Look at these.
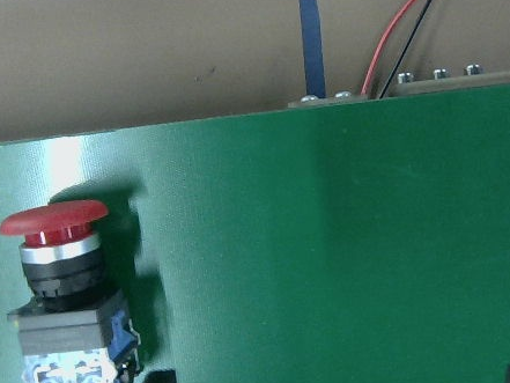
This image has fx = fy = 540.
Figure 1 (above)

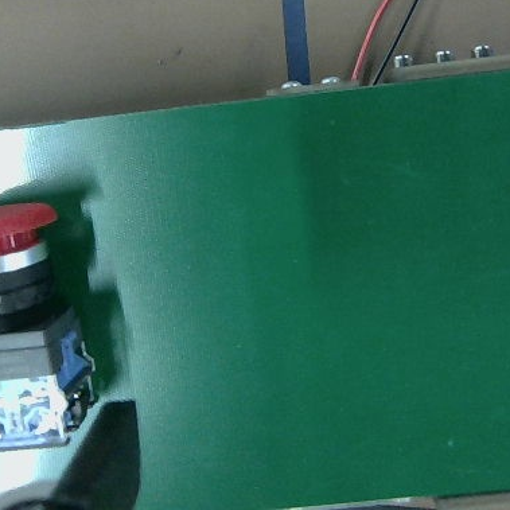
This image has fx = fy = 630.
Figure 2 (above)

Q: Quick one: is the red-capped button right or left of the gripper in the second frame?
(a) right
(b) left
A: b
